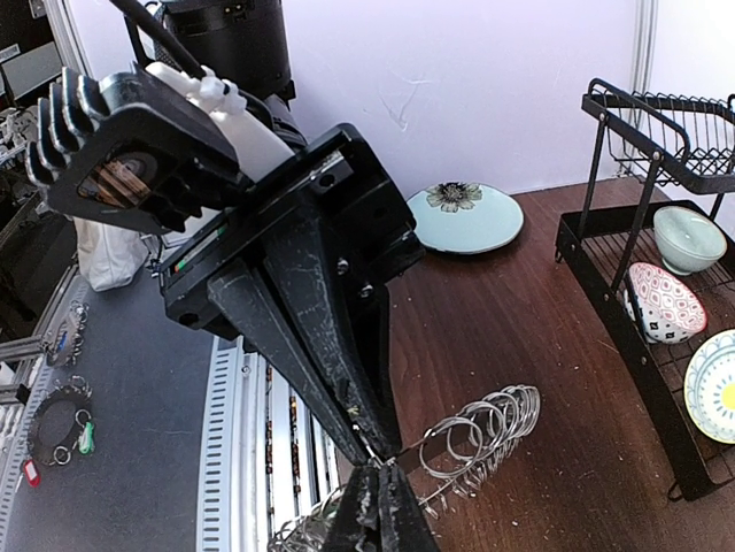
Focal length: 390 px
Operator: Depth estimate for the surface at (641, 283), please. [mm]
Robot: about 404 mm
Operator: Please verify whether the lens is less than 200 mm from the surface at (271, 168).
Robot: yes
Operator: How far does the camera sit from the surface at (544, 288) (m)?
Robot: about 0.500 m
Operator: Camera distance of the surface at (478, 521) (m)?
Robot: about 0.302 m
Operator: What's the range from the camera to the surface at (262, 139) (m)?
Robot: about 0.125 m
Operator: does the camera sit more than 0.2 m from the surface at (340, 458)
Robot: yes
